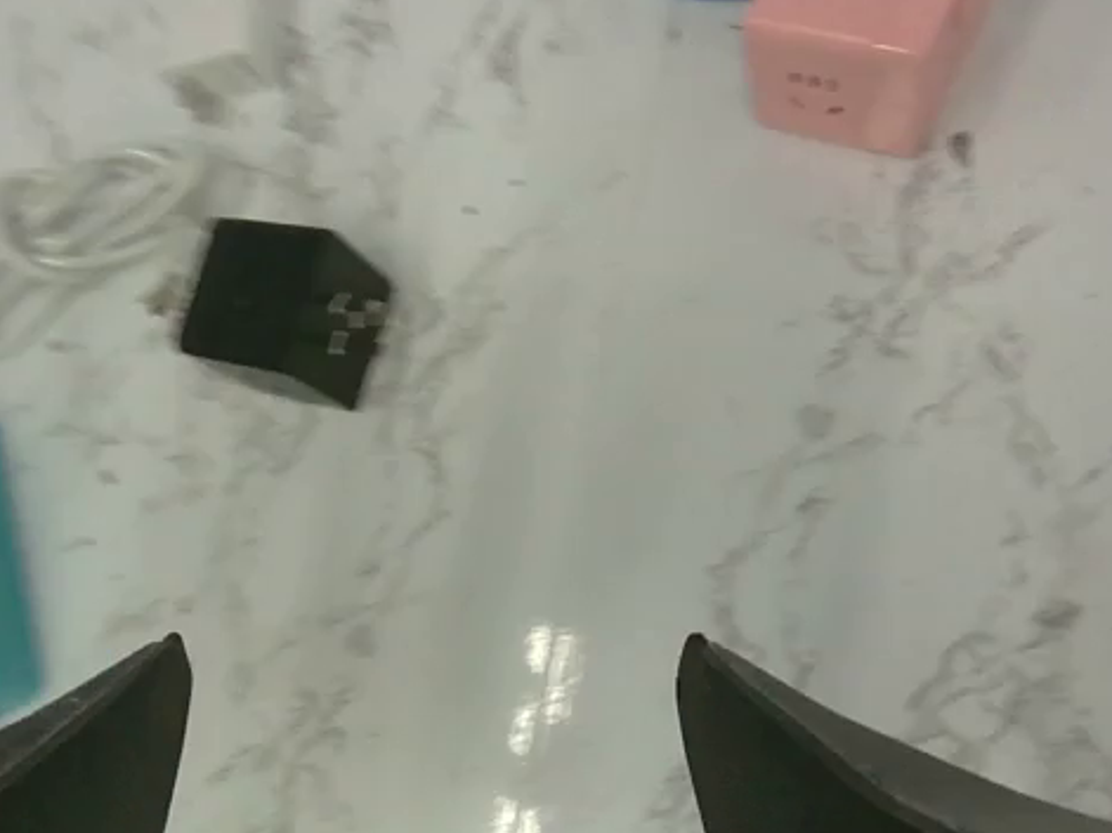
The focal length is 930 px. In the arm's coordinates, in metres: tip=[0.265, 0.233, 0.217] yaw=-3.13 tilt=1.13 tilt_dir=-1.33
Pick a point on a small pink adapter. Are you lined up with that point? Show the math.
Small pink adapter: pixel (853, 50)
Going straight down, the gripper lands at: (677, 706)
Offset right in the picture ~ 0.078 m
Offset up in the picture ~ 0.196 m
Picture right, in the arm's axes = (cos(yaw), sin(yaw)) = (cos(-3.13), sin(-3.13)) = (-1.000, -0.012)
Picture up, in the arm's axes = (-sin(yaw), cos(yaw)) = (0.012, -1.000)
Move = offset right * picture right + offset up * picture up = 0.078 * (-1.000, -0.012) + 0.196 * (0.012, -1.000) = (-0.076, -0.197) m
New position = tip + move = (0.265, 0.233) + (-0.076, -0.197) = (0.189, 0.036) m
Length of the move = sqrt((-0.076)**2 + (-0.197)**2) = 0.211 m
Lined up (within 0.02 m)? 0.211 >= 0.02, so no
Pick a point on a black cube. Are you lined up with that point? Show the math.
Black cube: pixel (286, 310)
Going straight down, the gripper lands at: (677, 706)
Offset right in the picture ~ -0.125 m
Offset up in the picture ~ 0.149 m
Picture right, in the arm's axes = (cos(yaw), sin(yaw)) = (cos(-3.13), sin(-3.13)) = (-1.000, -0.012)
Picture up, in the arm's axes = (-sin(yaw), cos(yaw)) = (0.012, -1.000)
Move = offset right * picture right + offset up * picture up = -0.125 * (-1.000, -0.012) + 0.149 * (0.012, -1.000) = (0.127, -0.147) m
New position = tip + move = (0.265, 0.233) + (0.127, -0.147) = (0.392, 0.086) m
Length of the move = sqrt(0.127**2 + (-0.147)**2) = 0.194 m
Lined up (within 0.02 m)? 0.194 >= 0.02, so no
